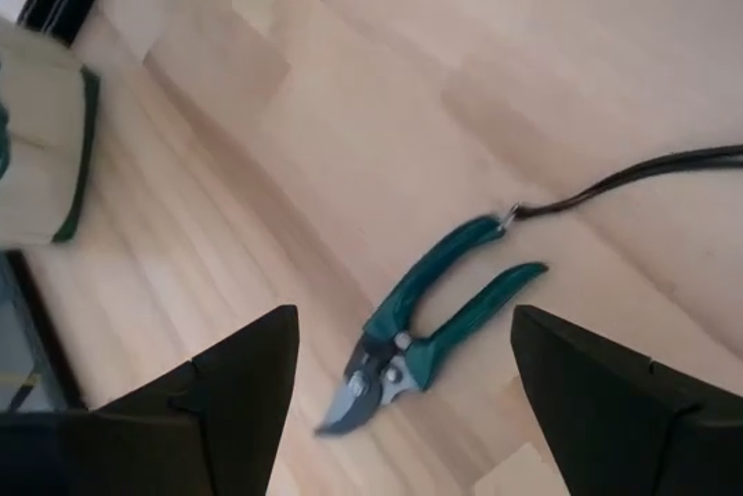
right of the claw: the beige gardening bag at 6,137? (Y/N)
N.
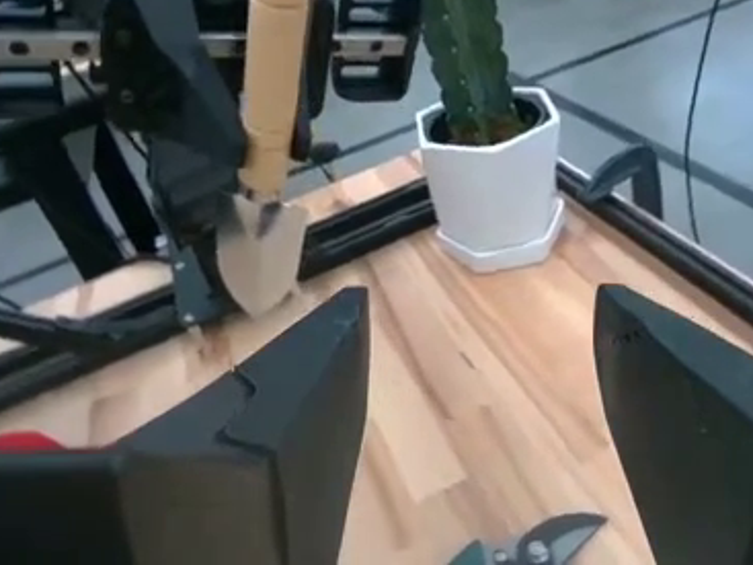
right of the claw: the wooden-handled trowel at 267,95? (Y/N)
N.
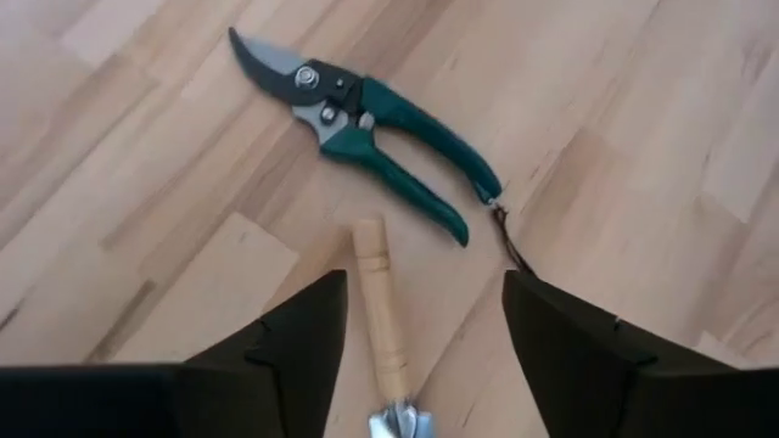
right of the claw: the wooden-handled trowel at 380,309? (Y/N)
N.
